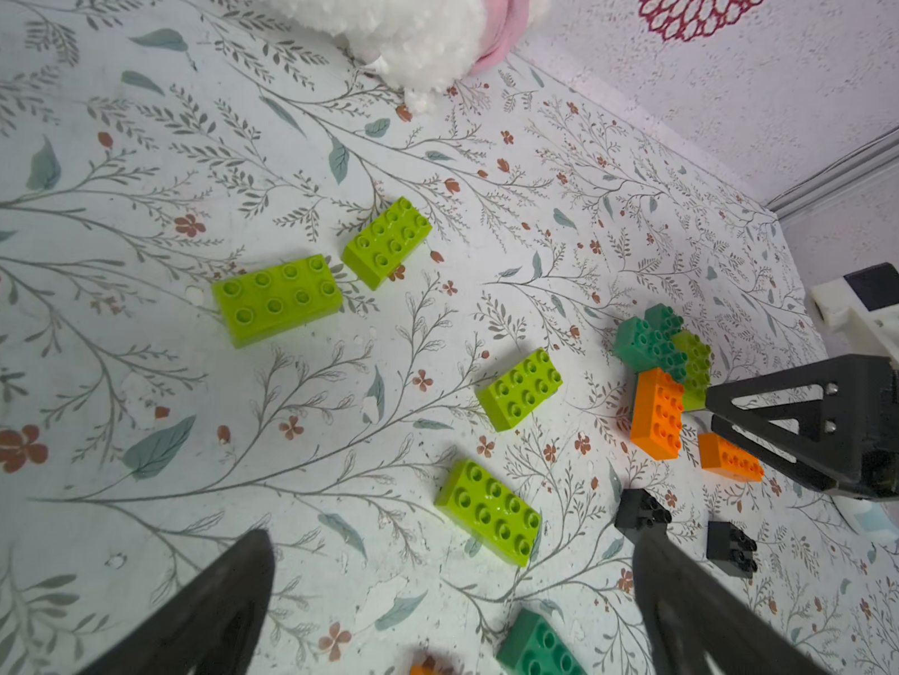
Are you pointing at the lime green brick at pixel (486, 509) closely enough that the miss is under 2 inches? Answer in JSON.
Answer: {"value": false}
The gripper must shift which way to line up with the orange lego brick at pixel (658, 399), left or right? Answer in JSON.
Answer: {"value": "right"}
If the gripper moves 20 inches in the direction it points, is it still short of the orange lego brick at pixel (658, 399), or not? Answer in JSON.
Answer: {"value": false}
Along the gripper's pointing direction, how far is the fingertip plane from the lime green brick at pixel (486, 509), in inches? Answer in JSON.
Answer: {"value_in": 3.8}
